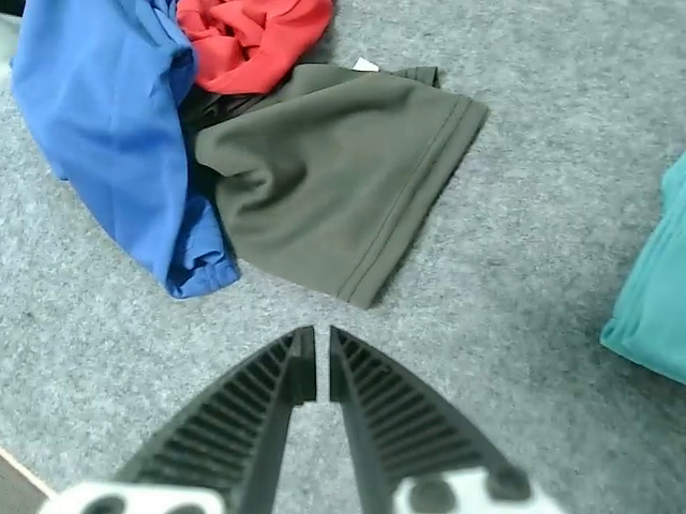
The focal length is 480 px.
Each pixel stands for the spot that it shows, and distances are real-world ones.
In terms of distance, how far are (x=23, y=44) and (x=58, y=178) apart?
8.7cm

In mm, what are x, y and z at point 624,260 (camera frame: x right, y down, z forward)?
(150, 1, 257)

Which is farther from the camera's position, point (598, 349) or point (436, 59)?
point (436, 59)

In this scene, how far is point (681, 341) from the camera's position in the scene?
216mm

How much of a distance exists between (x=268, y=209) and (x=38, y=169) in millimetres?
190

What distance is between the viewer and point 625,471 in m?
0.23

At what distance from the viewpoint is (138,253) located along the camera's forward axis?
305mm

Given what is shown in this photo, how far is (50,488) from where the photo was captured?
0.965ft

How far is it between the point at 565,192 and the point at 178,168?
8.68 inches

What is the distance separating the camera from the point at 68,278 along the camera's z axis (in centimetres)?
32.8

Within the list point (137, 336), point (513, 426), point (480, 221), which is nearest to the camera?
point (513, 426)

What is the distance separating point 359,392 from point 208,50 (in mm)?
256

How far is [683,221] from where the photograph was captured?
9.24 inches

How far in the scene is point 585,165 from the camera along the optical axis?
0.27m

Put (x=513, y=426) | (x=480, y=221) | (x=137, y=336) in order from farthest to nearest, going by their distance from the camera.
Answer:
(x=137, y=336) > (x=480, y=221) > (x=513, y=426)

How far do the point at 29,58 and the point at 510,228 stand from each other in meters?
0.32

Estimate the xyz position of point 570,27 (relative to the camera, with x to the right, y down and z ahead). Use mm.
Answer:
(139, -140, 294)

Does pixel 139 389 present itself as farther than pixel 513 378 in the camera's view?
Yes

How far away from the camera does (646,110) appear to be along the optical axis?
0.27m

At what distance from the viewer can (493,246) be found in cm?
27.3

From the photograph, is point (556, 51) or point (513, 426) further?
point (556, 51)

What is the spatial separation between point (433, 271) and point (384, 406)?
0.606ft

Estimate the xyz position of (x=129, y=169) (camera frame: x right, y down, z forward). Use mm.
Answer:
(-125, -52, 286)
